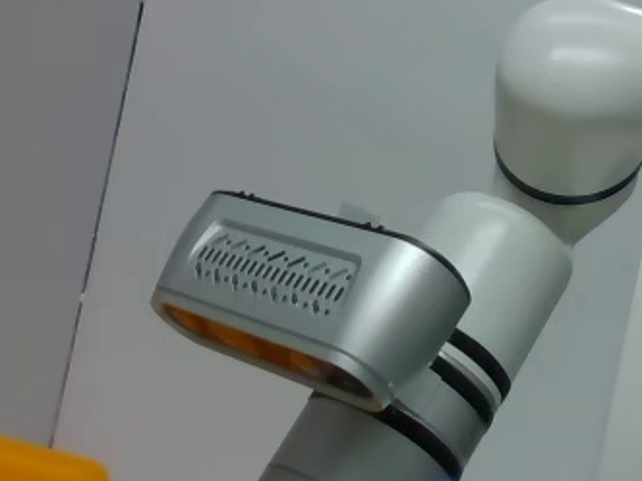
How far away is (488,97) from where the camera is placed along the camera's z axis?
0.817 metres

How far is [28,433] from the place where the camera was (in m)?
0.831

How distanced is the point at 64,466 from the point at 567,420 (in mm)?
386

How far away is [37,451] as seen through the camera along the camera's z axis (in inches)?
21.49

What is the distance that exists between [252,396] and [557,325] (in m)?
0.221

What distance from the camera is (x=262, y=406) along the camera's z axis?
84.0 cm

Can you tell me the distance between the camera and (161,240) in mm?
859

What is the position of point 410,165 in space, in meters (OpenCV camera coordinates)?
(0.063, -0.053, 0.826)

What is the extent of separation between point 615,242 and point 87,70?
0.379m

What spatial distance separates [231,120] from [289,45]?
0.068 m

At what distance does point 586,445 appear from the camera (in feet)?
2.611

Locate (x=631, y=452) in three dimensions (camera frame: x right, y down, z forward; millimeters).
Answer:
(599, 411, 2275)

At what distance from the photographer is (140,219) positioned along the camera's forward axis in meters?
0.862

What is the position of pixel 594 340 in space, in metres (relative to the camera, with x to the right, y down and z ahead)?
(0.185, 0.068, 0.797)

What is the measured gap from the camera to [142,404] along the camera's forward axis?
0.856m

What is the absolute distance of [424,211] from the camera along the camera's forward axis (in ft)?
2.702

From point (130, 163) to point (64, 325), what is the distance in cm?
12.7

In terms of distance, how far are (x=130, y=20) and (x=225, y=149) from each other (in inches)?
4.58
